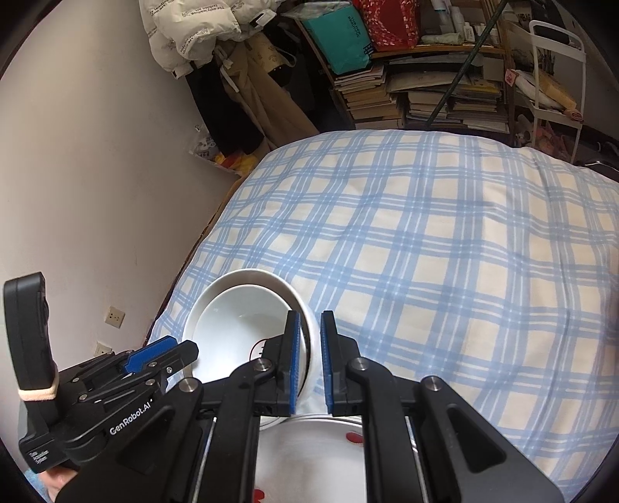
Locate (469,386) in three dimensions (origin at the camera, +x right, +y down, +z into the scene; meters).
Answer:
(0.118, 0.095, 0.126)

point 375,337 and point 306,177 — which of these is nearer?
point 375,337

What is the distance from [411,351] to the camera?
0.537 ft

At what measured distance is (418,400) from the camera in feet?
0.203

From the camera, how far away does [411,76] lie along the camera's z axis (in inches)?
24.68

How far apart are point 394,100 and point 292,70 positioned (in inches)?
16.98

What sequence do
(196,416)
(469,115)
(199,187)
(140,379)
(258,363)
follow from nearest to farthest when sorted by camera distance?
(196,416) → (258,363) → (140,379) → (469,115) → (199,187)

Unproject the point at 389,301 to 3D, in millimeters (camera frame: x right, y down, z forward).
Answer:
(68, 38, 193)

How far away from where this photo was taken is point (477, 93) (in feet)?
1.710

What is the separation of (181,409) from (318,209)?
0.270 m

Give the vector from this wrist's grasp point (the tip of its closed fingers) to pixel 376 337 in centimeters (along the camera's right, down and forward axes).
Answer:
(5.5, 3.1, 5.5)

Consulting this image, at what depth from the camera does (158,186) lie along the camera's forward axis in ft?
2.882

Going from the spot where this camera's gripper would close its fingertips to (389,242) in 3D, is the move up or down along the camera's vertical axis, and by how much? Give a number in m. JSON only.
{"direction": "up", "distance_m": 0.050}

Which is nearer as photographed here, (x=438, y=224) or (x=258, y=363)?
(x=258, y=363)

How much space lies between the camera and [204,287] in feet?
1.111

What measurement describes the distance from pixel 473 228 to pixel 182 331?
40.0 centimetres

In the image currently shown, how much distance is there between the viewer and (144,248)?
2.952 feet

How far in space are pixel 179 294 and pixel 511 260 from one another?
45.6cm

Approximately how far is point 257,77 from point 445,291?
0.932 m

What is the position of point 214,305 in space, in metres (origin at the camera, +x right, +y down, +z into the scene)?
(-0.084, 0.043, 0.197)

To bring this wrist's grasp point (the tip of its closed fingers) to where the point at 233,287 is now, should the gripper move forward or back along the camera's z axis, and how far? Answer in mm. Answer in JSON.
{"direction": "forward", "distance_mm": 63}

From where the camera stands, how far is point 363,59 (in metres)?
0.587

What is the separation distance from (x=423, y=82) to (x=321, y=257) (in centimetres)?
81.1

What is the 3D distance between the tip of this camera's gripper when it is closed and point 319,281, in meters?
0.104

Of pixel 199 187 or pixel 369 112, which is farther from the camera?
pixel 199 187

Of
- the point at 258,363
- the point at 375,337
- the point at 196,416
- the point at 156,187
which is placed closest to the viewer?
the point at 196,416

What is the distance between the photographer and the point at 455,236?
19.0 centimetres
